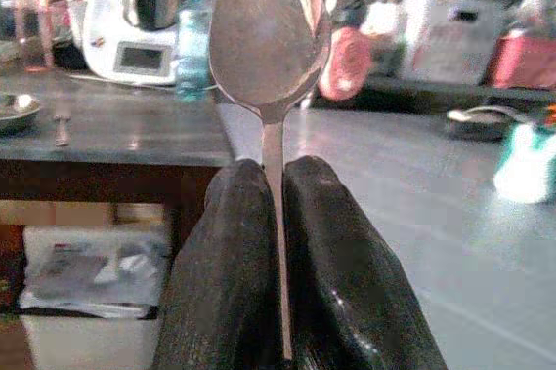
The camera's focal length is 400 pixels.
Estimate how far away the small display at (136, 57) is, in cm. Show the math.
Actual size ≈ 9.1 cm
Edges: (122, 56), (161, 60)
Apparent size = √((161 − 122)² + (60 − 56)²) = 39 px
Depth = focal length × actual size / apparent size = 400 × 9.1 / 39 = 93.3 cm
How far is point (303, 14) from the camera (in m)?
0.123
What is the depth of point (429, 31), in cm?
89.7
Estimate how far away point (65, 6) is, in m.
1.066
